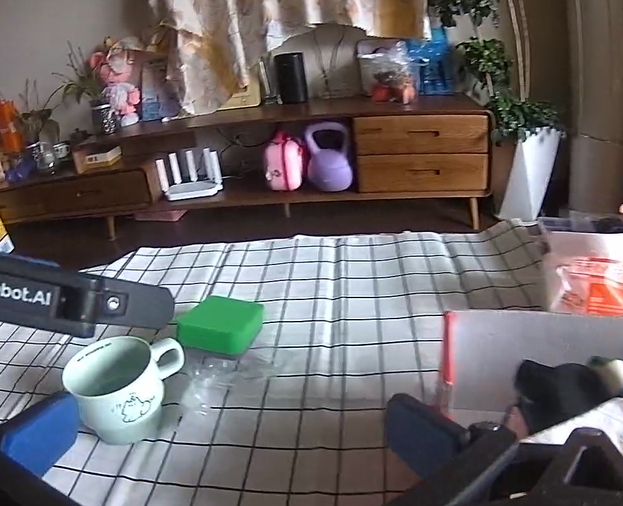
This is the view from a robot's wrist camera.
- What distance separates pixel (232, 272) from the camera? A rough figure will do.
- I'd say 26 in.
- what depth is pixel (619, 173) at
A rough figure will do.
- Around 60 in.
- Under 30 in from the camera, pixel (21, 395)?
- yes
